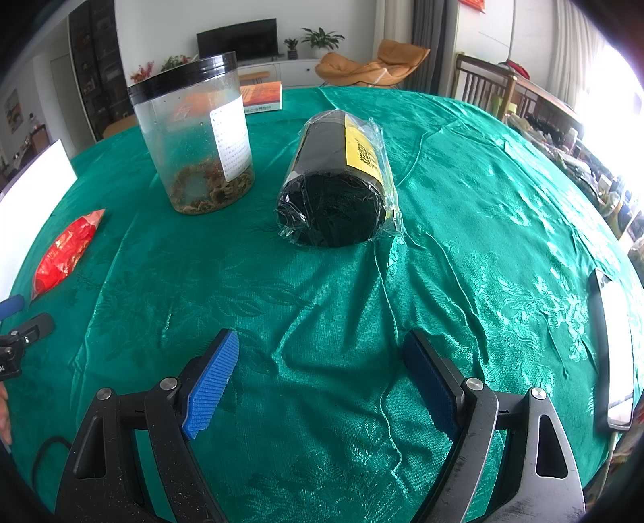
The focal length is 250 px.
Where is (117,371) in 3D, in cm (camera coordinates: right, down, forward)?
(-12.0, 6.3, 9.8)

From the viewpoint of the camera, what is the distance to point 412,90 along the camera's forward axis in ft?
6.43

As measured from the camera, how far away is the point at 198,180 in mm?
159

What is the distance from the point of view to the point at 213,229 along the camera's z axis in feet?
0.55

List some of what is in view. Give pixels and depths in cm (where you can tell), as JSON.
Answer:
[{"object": "phone", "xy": [611, 353]}, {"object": "jar label", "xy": [231, 139], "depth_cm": 15.4}]

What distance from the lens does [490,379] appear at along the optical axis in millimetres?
98

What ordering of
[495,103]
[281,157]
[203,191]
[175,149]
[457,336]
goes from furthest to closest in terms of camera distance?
[495,103] > [281,157] > [203,191] > [175,149] > [457,336]

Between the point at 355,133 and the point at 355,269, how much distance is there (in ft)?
0.31

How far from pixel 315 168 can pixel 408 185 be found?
0.11m

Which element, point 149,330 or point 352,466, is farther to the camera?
point 149,330

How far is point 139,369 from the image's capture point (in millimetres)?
101

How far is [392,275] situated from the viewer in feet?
0.46

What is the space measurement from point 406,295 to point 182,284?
0.441 feet

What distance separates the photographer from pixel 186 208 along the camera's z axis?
0.17 metres

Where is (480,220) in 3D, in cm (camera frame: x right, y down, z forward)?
(13.2, -3.5, 17.5)

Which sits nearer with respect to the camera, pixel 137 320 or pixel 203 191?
pixel 137 320

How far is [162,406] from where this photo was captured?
2.13 inches

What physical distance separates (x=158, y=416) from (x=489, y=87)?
93.24 inches
